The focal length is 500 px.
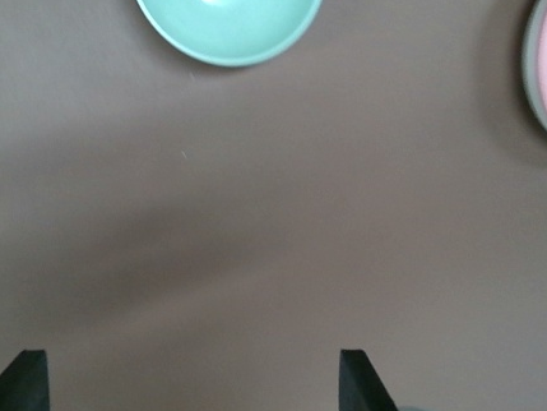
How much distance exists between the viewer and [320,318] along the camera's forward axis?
1.514 ft

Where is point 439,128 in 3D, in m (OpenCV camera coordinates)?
(0.148, -0.070, 0.456)

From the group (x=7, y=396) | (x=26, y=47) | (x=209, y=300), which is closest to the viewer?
(x=7, y=396)

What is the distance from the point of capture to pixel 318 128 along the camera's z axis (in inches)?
16.46

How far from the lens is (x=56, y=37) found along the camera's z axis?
33.5cm

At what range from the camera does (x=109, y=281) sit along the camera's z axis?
1.276ft

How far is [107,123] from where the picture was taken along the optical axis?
361 mm

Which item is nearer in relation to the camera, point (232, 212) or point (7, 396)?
point (7, 396)

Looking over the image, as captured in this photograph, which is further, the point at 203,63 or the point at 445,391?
the point at 445,391

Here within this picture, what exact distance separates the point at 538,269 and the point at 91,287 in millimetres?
439

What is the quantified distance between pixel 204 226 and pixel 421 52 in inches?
9.41

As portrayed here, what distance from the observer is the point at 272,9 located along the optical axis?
0.353 metres

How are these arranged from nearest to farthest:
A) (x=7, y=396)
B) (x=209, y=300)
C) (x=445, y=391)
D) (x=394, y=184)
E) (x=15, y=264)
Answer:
(x=7, y=396) < (x=15, y=264) < (x=209, y=300) < (x=394, y=184) < (x=445, y=391)

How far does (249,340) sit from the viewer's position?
17.41 inches

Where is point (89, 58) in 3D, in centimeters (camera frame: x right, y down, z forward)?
(-13.5, -10.8, 34.6)

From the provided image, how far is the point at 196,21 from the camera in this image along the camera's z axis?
0.346 metres

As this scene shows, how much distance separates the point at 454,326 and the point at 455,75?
0.243 meters

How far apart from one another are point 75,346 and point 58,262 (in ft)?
0.239

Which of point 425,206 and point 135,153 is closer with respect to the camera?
point 135,153

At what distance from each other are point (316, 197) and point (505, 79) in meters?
0.210

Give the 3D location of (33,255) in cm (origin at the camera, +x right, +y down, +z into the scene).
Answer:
(-18.4, 3.9, 36.5)

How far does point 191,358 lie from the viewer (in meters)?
0.428

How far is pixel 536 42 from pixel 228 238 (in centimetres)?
31.8
